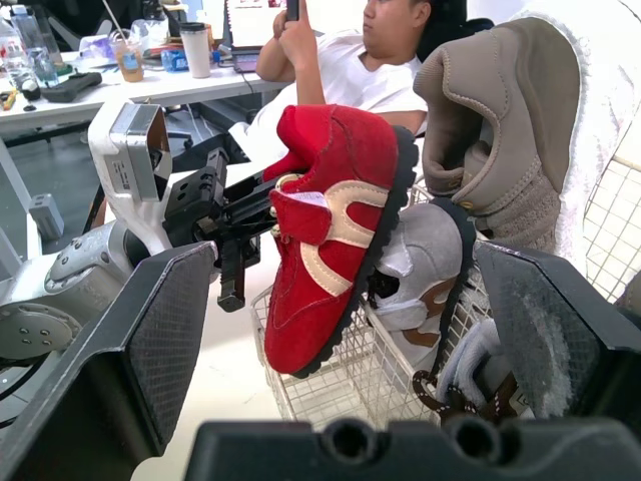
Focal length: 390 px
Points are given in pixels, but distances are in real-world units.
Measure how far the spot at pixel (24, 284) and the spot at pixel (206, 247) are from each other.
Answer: In the real scene, the spot at pixel (24, 284) and the spot at pixel (206, 247) are separated by 211 millimetres, point to point.
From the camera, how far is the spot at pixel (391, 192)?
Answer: The distance from the camera to the spot at pixel (391, 192) comes out to 183 millimetres.
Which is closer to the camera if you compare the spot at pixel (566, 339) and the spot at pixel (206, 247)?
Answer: Of the spot at pixel (566, 339) and the spot at pixel (206, 247), the shallower in depth is the spot at pixel (566, 339).
